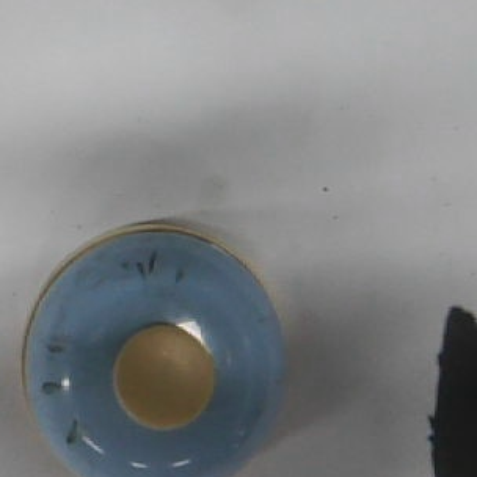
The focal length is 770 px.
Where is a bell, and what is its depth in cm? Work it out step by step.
Pixel: (154, 360)
Opposite edges: (33, 412), (275, 311)
Apparent span = sqrt((275 - 33)^2 + (412 - 311)^2) = 262 px
True span ≈ 5.6 cm
Depth = focal length * true span / apparent span = 770 * 5.6 / 262 = 16.5 cm
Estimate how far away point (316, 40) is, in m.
0.21
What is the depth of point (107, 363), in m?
0.16
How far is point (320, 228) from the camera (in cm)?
20.2
